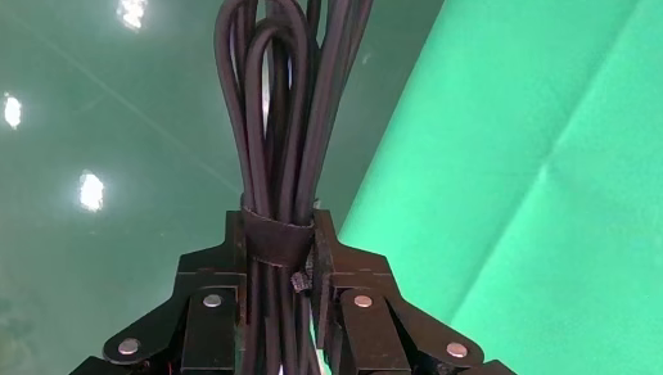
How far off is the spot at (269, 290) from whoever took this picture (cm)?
About 15.3 centimetres.

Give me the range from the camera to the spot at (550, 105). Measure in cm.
About 37.3 centimetres.

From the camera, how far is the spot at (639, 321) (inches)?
About 14.5 inches.

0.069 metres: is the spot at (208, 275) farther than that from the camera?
Yes.

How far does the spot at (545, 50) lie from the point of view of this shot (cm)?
About 37.0 centimetres.

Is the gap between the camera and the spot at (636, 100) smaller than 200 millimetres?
No.

